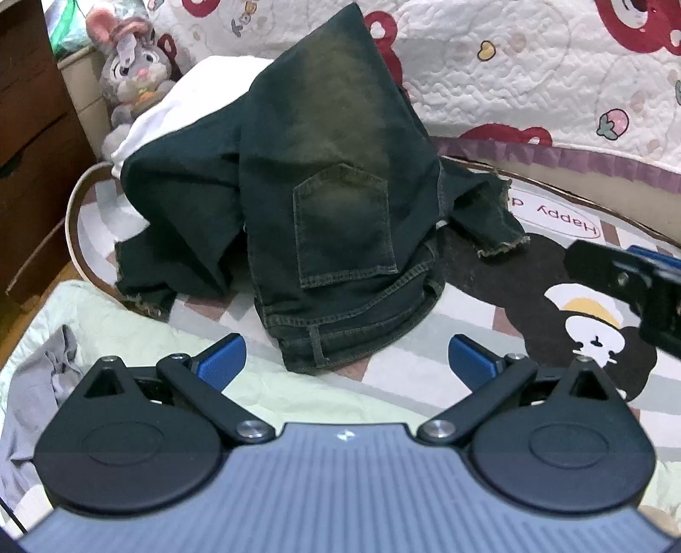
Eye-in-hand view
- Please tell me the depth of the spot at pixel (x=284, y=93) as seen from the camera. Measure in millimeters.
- 314 millimeters
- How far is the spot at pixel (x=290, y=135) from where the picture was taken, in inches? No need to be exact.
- 13 inches
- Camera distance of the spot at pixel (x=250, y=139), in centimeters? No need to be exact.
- 31 centimeters
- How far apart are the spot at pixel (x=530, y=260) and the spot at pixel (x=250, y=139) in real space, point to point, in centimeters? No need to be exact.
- 43 centimeters
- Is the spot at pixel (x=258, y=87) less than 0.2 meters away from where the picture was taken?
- no
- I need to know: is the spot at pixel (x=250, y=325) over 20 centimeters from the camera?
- yes
